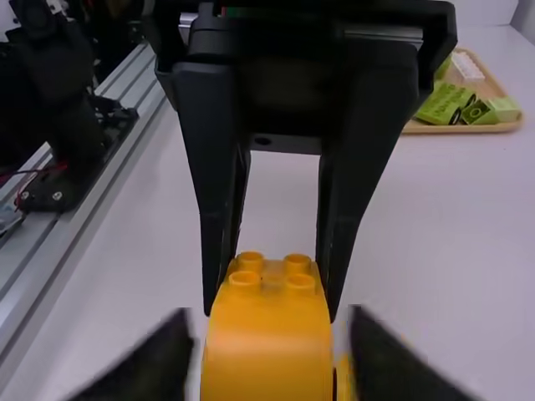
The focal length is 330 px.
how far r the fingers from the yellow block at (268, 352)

Roughly 1.4 cm.

